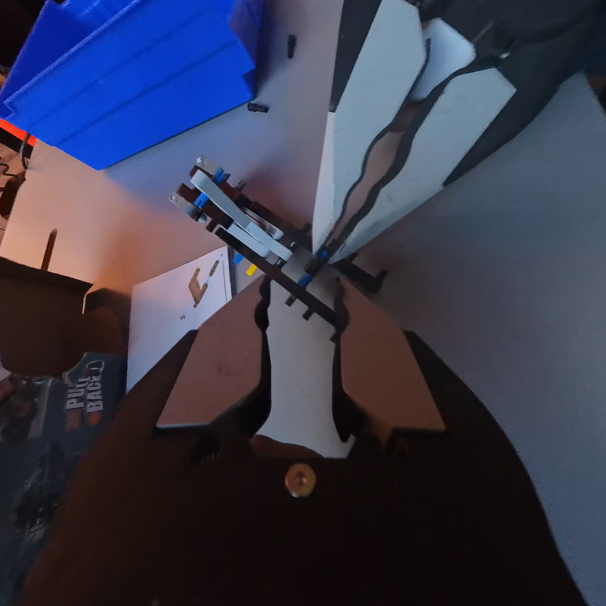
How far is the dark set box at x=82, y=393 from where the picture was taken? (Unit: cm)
It's about 20.6 cm away.

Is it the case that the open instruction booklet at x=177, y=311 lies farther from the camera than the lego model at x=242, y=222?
Yes

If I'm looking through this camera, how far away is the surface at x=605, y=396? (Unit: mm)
Close to 120 mm.

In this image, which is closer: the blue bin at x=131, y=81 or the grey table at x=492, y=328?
That would be the grey table.

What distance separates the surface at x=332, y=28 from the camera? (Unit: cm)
That's 25.8 cm.

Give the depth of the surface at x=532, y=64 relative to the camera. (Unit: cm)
That's 9.8 cm.

